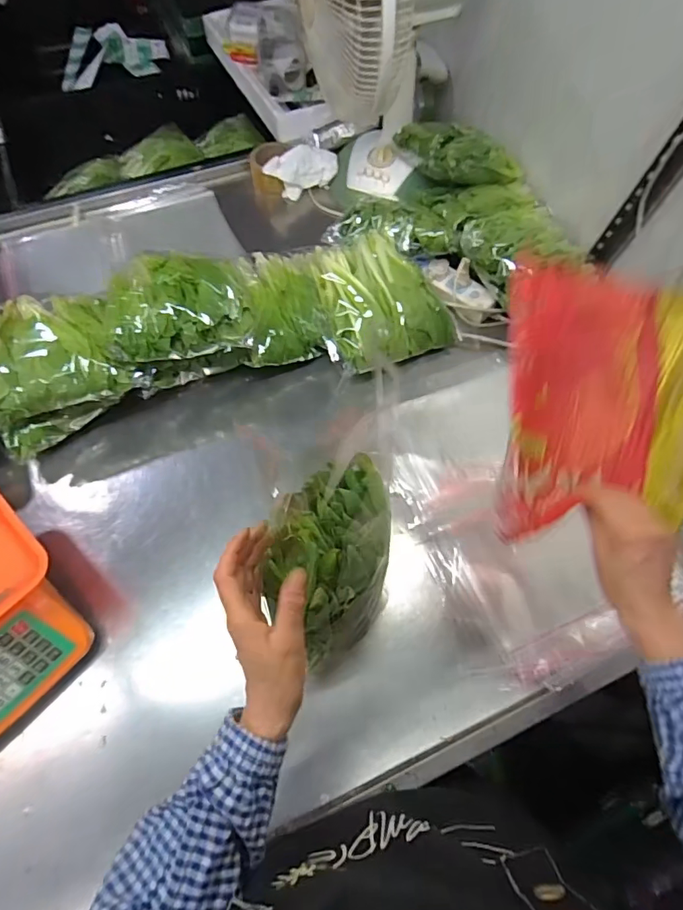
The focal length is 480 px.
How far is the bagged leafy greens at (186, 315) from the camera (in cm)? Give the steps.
Opposite edges: (105, 310), (249, 310)
Real size ≈ 19.6 cm
Apparent size = 249 − 105 = 144 px
Depth = focal length × real size ÷ apparent size = 480 × 19.6 ÷ 144 = 65.3 cm
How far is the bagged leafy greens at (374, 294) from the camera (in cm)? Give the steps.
Opposite edges: (359, 234), (400, 363)
Real size ≈ 20.3 cm
Apparent size = √((400 − 359)² + (363 − 234)²) = 135 px
Depth = focal length × real size ÷ apparent size = 480 × 20.3 ÷ 135 = 72.2 cm
